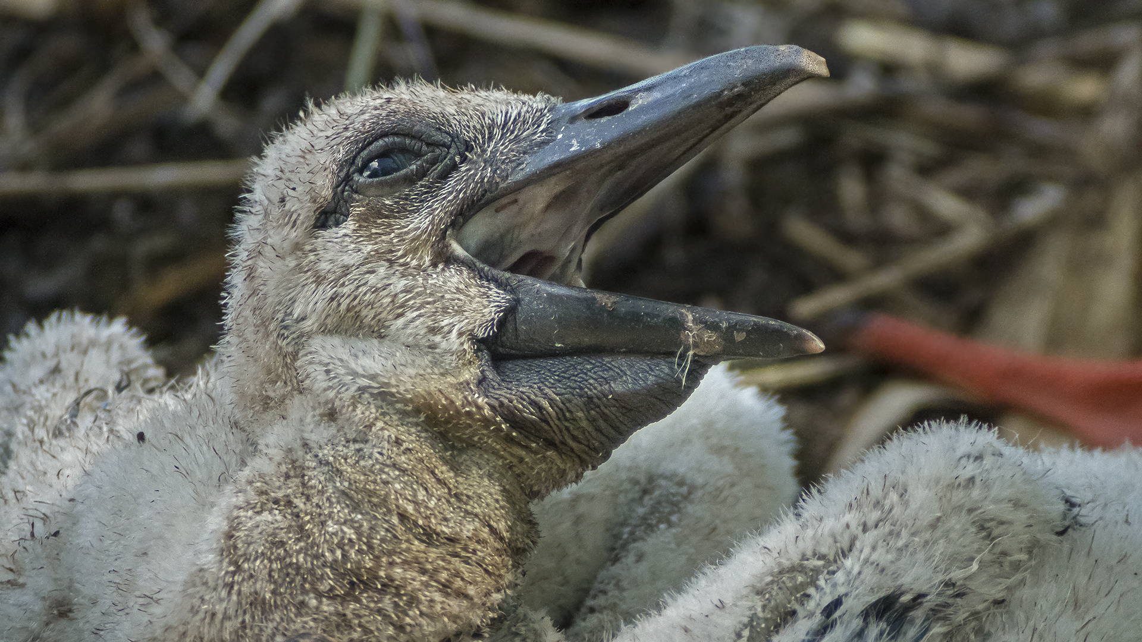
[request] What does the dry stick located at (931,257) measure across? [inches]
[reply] 0.2 inches
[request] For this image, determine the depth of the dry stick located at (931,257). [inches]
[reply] 13.5 inches
